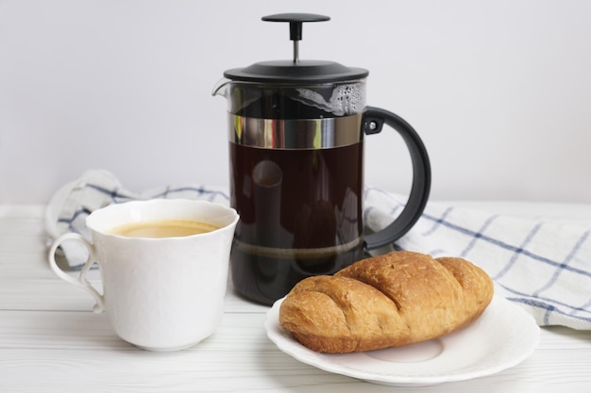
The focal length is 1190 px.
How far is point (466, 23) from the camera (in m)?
1.06
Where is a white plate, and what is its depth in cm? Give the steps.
Position in the image: (431, 355)
Opposite edges: (278, 348), (537, 342)
Span in pixels = sqrt((537 - 278)^2 + (348 - 342)^2) = 259 px
Real span ≈ 16.2 cm
Depth = focal length * real span / span in pixels = 1190 * 16.2 / 259 = 74.4 cm
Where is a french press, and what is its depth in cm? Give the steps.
Position in the image: (304, 169)
Opposite edges: (281, 296), (307, 16)
Span in pixels = sqrt((307 - 281)^2 + (296 - 16)^2) = 281 px
Real span ≈ 19.4 cm
Depth = focal length * real span / span in pixels = 1190 * 19.4 / 281 = 82.2 cm
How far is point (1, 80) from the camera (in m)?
1.07
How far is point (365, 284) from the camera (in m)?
0.76
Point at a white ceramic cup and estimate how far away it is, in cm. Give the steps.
Position in the image: (157, 271)
Opposite edges: (51, 247), (225, 288)
Span in pixels = sqrt((225 - 51)^2 + (288 - 247)^2) = 179 px
Real span ≈ 11.2 cm
Depth = focal length * real span / span in pixels = 1190 * 11.2 / 179 = 74.5 cm
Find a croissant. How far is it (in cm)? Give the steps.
Position in the image: (385, 302)
Opposite edges: (279, 319), (491, 286)
Span in pixels = sqrt((491 - 279)^2 + (319 - 286)^2) = 215 px
Real span ≈ 13.4 cm
Depth = focal length * real span / span in pixels = 1190 * 13.4 / 215 = 74.2 cm
